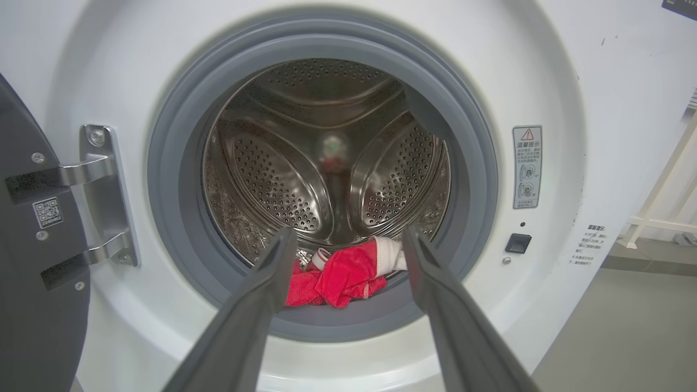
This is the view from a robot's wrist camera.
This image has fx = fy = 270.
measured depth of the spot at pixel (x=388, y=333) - 12.9 inches
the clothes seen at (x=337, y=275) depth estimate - 13.9 inches
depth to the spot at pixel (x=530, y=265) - 11.3 inches
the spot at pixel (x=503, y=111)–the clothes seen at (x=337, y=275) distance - 10.2 inches
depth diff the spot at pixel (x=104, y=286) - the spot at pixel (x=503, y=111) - 1.6 inches
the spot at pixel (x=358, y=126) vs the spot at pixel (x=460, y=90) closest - the spot at pixel (x=460, y=90)
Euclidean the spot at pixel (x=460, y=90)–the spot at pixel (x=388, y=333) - 10.9 inches
